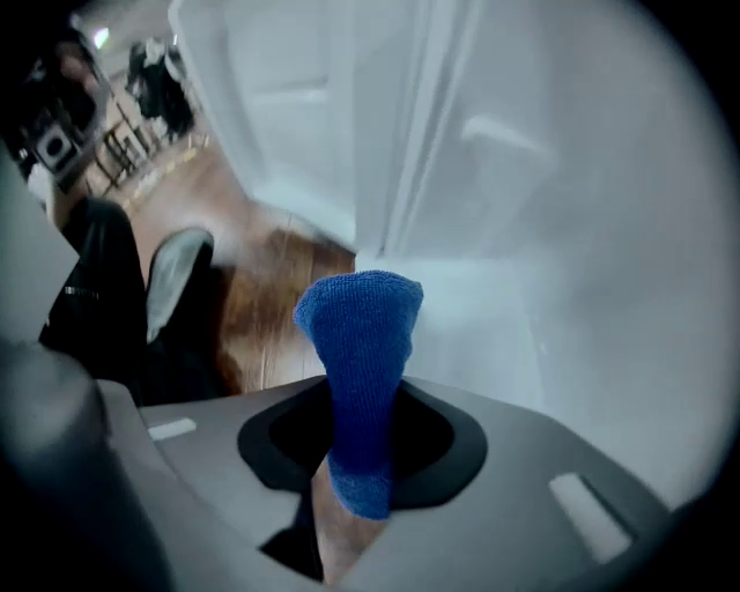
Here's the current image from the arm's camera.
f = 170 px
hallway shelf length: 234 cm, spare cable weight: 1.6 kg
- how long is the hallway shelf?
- 234 cm
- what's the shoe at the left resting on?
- the wooden floor
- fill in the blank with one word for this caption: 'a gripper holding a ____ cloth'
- blue
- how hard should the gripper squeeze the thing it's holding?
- firmly is fine, it's soft
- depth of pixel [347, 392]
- 7.1 cm.
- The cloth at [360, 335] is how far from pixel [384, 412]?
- 3.9 cm.
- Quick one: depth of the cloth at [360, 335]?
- 7.5 cm.
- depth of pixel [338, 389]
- 7.3 cm.
